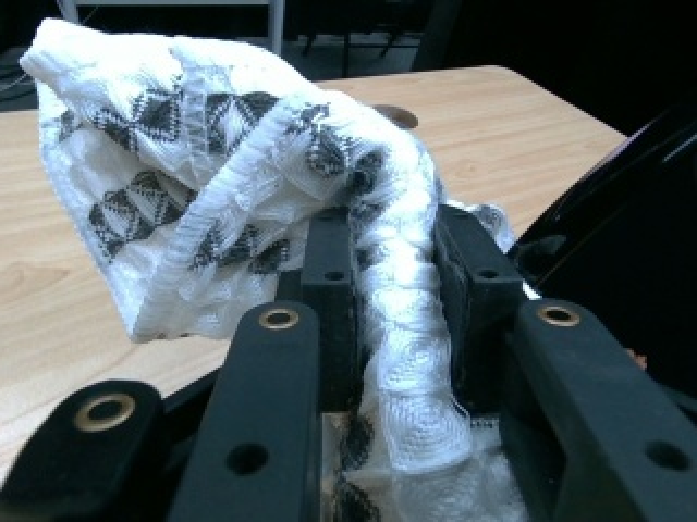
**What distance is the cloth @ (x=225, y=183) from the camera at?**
99 mm

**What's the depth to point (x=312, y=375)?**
63 mm

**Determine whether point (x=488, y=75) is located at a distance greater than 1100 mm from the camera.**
nope

